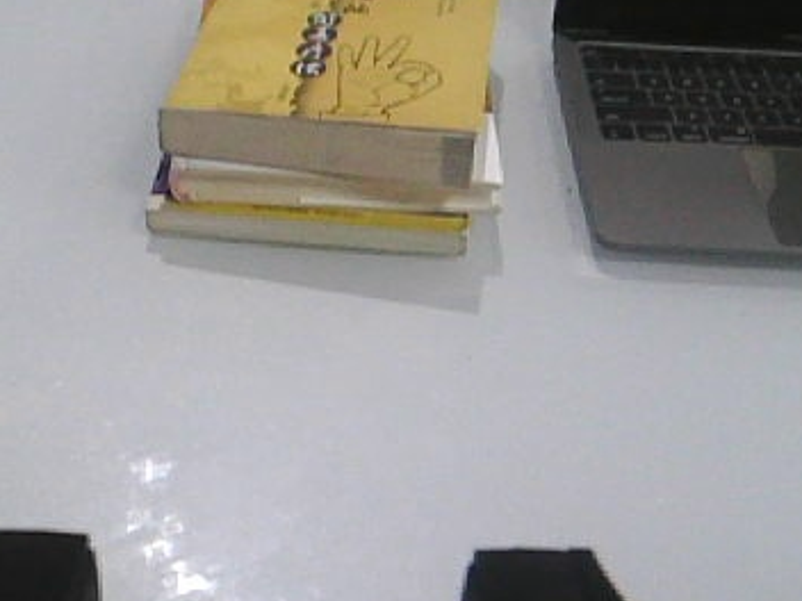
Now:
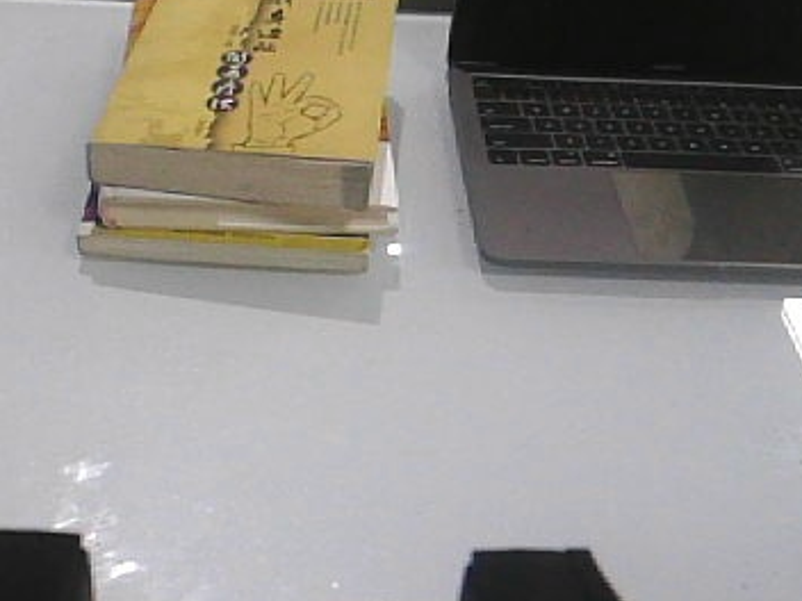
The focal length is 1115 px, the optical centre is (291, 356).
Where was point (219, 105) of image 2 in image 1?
[305, 70]
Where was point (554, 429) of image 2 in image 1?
[682, 438]
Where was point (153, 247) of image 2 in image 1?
[229, 224]
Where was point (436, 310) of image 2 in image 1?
[543, 300]
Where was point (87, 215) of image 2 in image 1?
[157, 188]
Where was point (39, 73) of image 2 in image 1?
[109, 39]
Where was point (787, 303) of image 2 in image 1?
out of view
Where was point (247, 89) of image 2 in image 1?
[336, 53]
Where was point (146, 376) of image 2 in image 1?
[220, 366]
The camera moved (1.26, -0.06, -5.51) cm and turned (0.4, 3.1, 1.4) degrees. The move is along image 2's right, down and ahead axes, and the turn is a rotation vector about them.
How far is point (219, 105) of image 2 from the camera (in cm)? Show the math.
In image 1: (305, 70)
Lens distortion: small
Corrected for the turn = (305, 70) rotated by (-0.4, -3.1, -1.4) degrees = (238, 78)
Shift in y = 78 − 105 = -27 px
Pixels from centre = 78 − 356 = -278 px
Depth = (focal length × move down − pixels from centre × move ahead) / shift = (1115 × (-0.06) − (-278) × (-5.51)) / (-27) = (-66.9 − 1531.78) / (-27) = -1598.68 / (-27) = 59.2 cm
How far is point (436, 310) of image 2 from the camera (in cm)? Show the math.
In image 1: (543, 300)
Lens distortion: small
Corrected for the turn = (543, 300) rotated by (-0.4, -3.1, -1.4) degrees = (479, 303)
Shift in x = 479 − 436 = 43 px
Pixels from centre = 479 − 291 = 188 px
Depth = (focal length × move right − pixels from centre × move ahead) / shift = (1115 × 1.26 − 188 × (-5.51)) / 43 = (1404.9 − (-1035.88)) / 43 = 2440.78 / 43 = 56.8 cm
